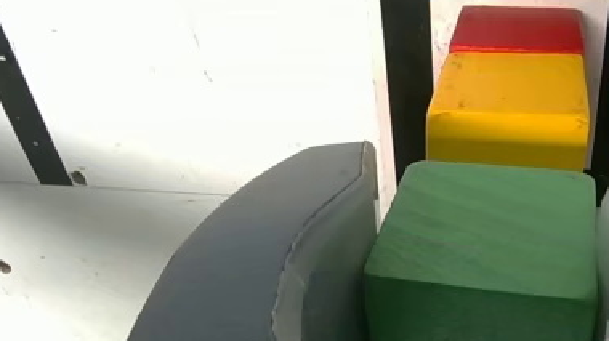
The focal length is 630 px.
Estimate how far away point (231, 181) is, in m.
0.293
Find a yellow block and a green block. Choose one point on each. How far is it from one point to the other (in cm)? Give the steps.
Yellow block: at (505, 109), depth: about 15.9 cm
Green block: at (481, 266), depth: about 10.5 cm
Gap in the image plane: about 3.8 cm
Depth gap = 15.9 - 10.5 = 5.4 cm
Distance = sqrt(gap in the image plane^2 + depth gap^2) = sqrt(3.8^2 + 5.4^2) = 6.6 cm
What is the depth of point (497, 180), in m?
0.124
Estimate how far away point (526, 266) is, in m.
0.104
